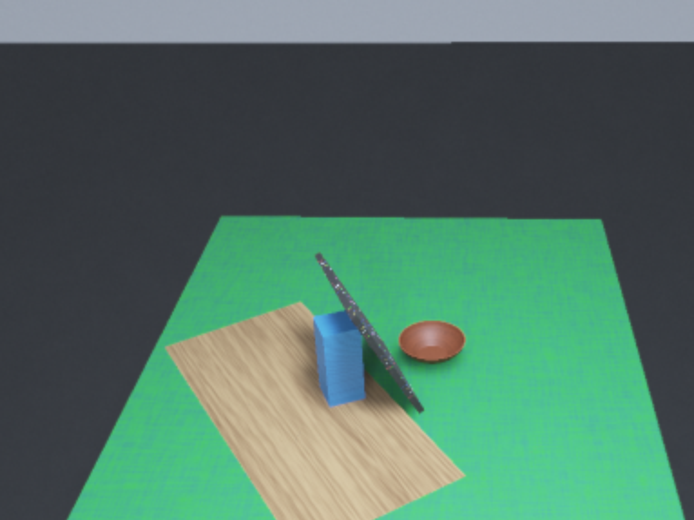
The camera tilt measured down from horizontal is 30 deg.
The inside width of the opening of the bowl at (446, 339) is 84 mm.
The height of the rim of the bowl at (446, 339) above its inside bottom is 24 mm.
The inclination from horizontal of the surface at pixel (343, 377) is 90 deg.
